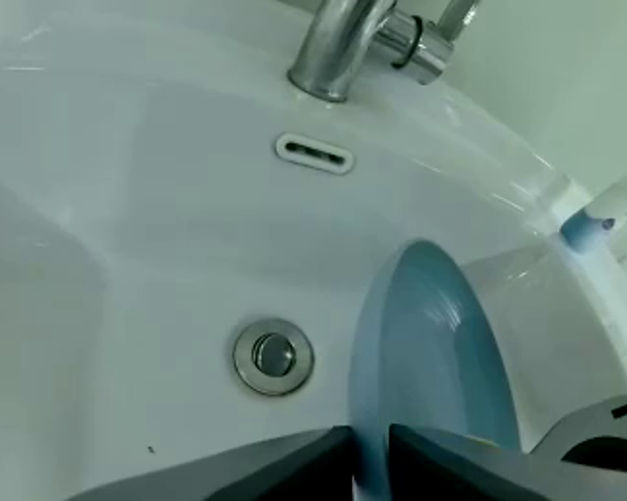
depth order pixel (504,68) vs pixel (204,345) - farther = Pixel (504,68)
viewer distance to pixel (353,169) = 20.8 cm
the drain @ (271,356) range from camera = 22.1 cm
farther of pixel (266,128) and pixel (209,264) = Pixel (209,264)
pixel (246,256) z-depth = 23.8 cm
pixel (206,306) depth = 22.5 cm
true distance pixel (266,128) to the drain @ (271,356) = 16.4 cm
